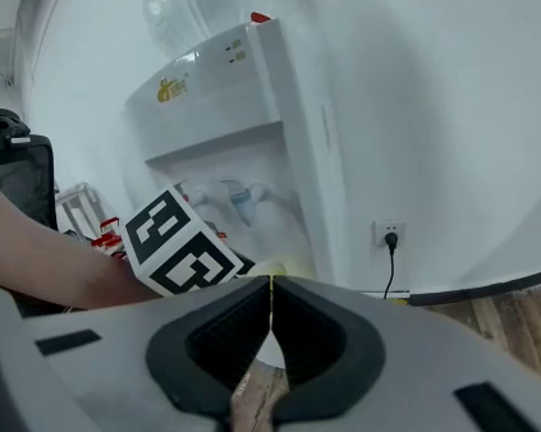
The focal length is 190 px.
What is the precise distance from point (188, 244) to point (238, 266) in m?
0.05

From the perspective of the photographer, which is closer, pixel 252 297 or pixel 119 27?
pixel 252 297

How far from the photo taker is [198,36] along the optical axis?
0.20 m

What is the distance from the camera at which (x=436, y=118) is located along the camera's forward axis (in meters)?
0.28

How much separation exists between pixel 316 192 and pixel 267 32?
166 millimetres

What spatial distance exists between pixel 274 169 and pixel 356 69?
29.2cm

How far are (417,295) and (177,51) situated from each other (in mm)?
919

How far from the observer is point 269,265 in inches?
12.51

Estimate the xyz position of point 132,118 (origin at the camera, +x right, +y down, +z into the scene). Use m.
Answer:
(-0.207, -0.135, 0.227)

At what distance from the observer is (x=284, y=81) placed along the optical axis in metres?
0.14

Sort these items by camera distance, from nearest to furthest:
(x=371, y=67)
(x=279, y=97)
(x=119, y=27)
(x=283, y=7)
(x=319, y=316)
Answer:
(x=319, y=316)
(x=279, y=97)
(x=283, y=7)
(x=371, y=67)
(x=119, y=27)

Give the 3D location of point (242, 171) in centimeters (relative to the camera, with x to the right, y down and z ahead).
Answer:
(-3.6, -5.5, 23.7)

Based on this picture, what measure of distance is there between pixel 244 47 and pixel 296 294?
0.19 meters

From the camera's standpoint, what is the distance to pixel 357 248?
1.733 feet

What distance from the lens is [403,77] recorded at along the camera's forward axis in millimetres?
266

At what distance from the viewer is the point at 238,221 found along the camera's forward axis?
30.3cm

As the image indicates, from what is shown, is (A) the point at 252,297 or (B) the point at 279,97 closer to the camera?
(A) the point at 252,297

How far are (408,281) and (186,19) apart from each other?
844 mm

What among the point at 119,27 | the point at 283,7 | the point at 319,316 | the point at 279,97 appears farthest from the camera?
the point at 119,27

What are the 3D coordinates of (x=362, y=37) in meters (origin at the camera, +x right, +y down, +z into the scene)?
(0.180, -0.334, 0.249)

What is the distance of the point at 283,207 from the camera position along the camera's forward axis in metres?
0.25

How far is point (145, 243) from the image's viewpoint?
5.24 inches

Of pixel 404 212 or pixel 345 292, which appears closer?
pixel 345 292
